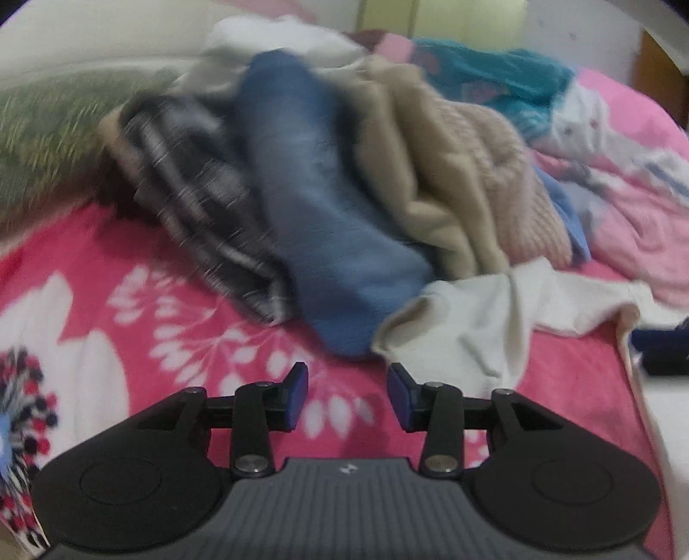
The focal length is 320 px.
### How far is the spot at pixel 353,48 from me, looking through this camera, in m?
0.248 meters

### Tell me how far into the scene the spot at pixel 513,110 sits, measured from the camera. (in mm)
597 millimeters

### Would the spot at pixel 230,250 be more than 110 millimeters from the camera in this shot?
yes

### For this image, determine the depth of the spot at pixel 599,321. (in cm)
27.5 centimeters

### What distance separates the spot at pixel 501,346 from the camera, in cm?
20.5 centimeters

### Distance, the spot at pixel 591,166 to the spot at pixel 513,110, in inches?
9.0 inches

